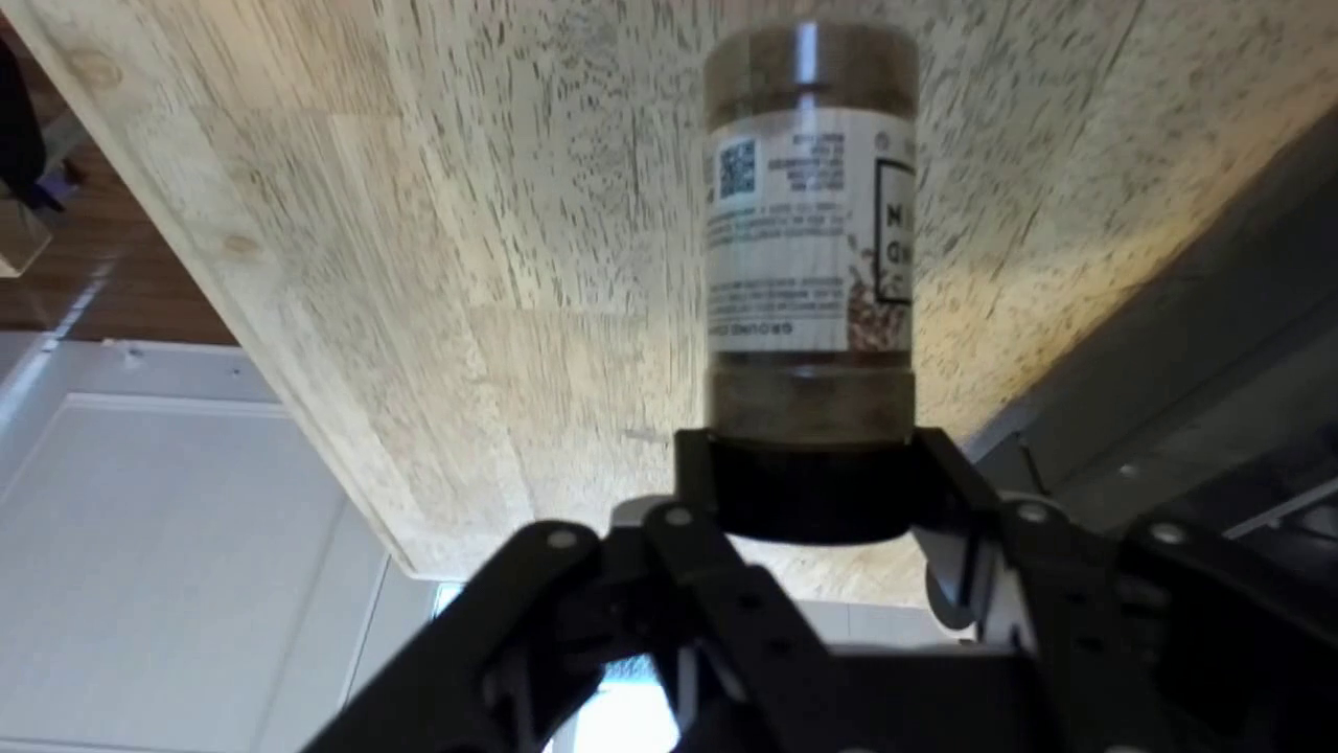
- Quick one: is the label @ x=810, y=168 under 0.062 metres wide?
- yep
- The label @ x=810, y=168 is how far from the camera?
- That's 0.144 metres.
